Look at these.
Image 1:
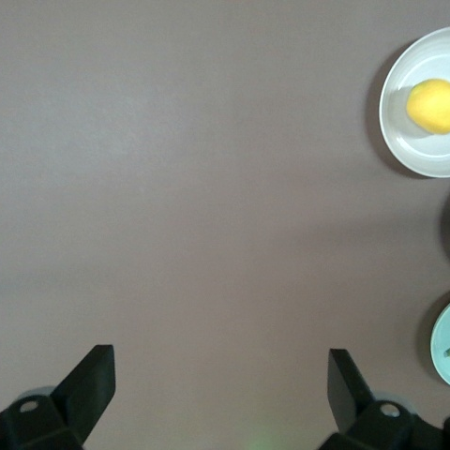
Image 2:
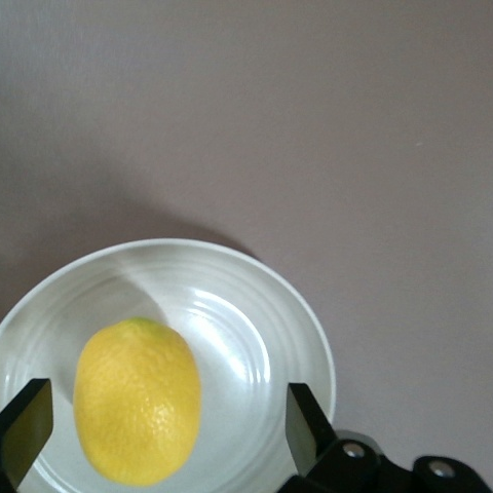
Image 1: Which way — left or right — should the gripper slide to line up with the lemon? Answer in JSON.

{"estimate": "right"}

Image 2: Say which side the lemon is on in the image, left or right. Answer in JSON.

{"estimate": "left"}

